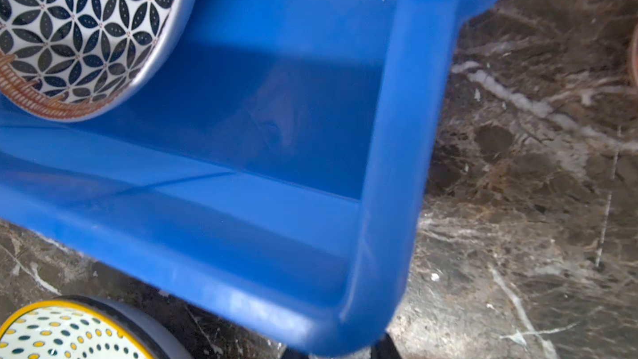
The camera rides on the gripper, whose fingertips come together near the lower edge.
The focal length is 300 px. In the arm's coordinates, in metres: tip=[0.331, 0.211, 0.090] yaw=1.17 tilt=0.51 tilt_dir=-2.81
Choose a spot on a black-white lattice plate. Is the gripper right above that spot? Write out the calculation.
Black-white lattice plate: pixel (70, 8)
Where the gripper would land: (384, 264)
Offset right in the picture ≈ -0.203 m
Offset up in the picture ≈ 0.144 m
Picture right, in the arm's axes = (cos(yaw), sin(yaw)) = (cos(1.17), sin(1.17)) = (0.390, 0.921)
Picture up, in the arm's axes = (-sin(yaw), cos(yaw)) = (-0.921, 0.390)
Move = offset right · picture right + offset up · picture up = -0.203 · (0.390, 0.921) + 0.144 · (-0.921, 0.390) = (-0.212, -0.131) m
New position = tip + move = (0.331, 0.211) + (-0.212, -0.131) = (0.119, 0.080) m
Distance to move = √((-0.212)² + (-0.131)²) = 0.249 m
Lined up (within 0.02 m)? 0.249 ≥ 0.02, so no
